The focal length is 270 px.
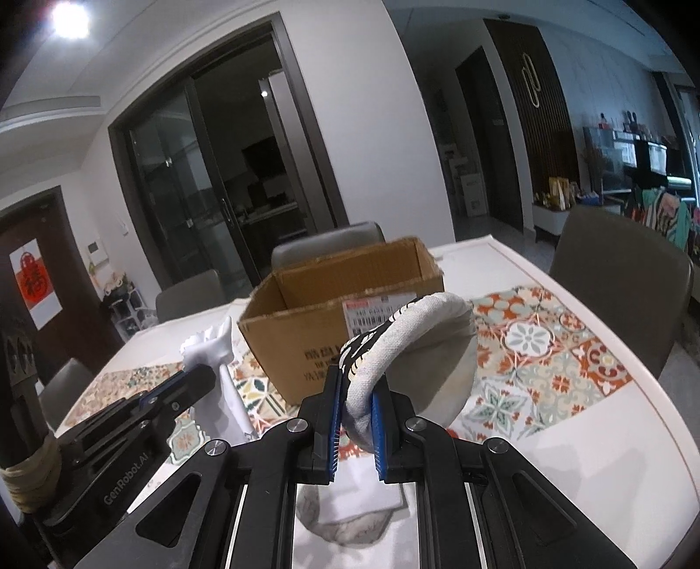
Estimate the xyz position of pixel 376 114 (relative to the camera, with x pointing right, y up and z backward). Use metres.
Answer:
(0.120, 0.996, -1.187)

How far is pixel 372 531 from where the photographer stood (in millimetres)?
167

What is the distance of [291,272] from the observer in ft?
1.34

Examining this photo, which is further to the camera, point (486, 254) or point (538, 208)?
point (538, 208)

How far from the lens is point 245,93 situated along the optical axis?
2241 millimetres

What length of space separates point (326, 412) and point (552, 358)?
33.6 centimetres

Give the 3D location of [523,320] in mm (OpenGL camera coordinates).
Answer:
(266, -30, -364)

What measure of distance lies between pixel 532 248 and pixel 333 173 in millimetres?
1917

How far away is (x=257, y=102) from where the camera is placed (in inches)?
105.03

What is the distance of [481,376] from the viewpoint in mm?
308

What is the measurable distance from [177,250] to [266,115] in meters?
2.33

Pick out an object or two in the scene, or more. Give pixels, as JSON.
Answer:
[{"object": "oven mitt", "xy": [420, 333]}]

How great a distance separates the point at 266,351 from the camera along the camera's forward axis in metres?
0.30

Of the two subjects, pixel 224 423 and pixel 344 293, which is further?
pixel 344 293

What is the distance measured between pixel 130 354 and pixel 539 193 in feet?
10.08

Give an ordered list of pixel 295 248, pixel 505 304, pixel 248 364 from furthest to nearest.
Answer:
pixel 295 248
pixel 248 364
pixel 505 304

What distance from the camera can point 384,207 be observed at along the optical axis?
4.733ft

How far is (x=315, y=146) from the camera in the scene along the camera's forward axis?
51.01 inches
